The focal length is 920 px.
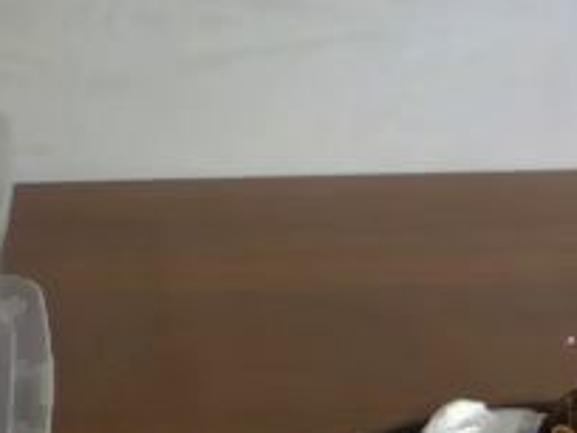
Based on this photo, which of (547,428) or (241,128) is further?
(241,128)

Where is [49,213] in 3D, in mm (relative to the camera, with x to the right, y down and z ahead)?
(-150, -3, 566)

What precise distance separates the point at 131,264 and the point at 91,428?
5.90 inches

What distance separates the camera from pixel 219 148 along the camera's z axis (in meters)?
0.624

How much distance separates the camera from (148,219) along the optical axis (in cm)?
56.6

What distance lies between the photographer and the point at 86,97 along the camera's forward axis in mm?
592

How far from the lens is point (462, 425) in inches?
13.20

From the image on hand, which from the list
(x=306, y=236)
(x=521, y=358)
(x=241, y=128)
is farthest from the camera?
(x=241, y=128)

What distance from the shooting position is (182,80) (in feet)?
1.969

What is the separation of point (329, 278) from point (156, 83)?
17.9cm

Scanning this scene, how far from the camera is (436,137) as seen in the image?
0.650 meters

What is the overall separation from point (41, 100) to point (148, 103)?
7.0 cm

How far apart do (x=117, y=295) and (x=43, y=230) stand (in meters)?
0.092

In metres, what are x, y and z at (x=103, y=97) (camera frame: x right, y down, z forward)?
(-0.120, -0.077, 0.594)

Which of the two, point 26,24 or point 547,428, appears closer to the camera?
point 547,428

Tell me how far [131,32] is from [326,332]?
23.8 centimetres

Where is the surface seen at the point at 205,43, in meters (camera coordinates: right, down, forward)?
(-0.054, -0.108, 0.594)

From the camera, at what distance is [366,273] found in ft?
1.721

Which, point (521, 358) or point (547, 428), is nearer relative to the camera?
point (547, 428)

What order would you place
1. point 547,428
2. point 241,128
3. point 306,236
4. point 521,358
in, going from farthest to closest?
point 241,128 → point 306,236 → point 521,358 → point 547,428

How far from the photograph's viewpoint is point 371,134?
0.640 meters

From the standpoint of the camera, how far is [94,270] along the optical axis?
1.656ft

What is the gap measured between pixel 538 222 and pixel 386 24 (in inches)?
5.97
